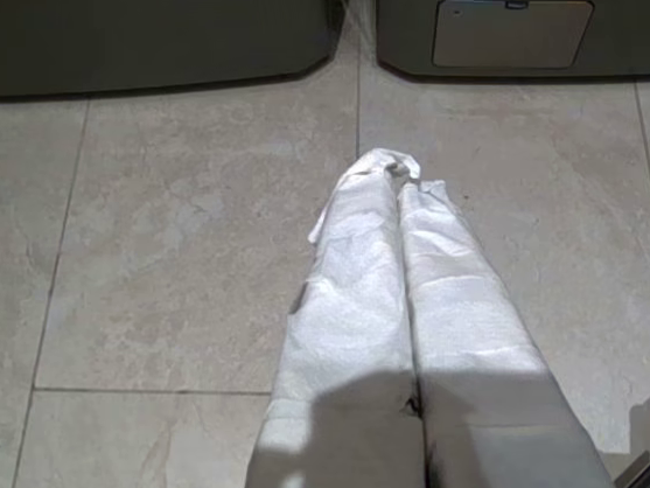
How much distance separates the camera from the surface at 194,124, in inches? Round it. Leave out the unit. 38
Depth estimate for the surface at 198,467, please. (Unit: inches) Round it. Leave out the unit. 31
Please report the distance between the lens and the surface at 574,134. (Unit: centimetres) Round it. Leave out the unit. 92
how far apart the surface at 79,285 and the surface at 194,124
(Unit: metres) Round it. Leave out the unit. 0.24
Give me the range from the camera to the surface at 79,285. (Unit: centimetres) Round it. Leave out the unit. 88
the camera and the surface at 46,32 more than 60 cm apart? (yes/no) yes
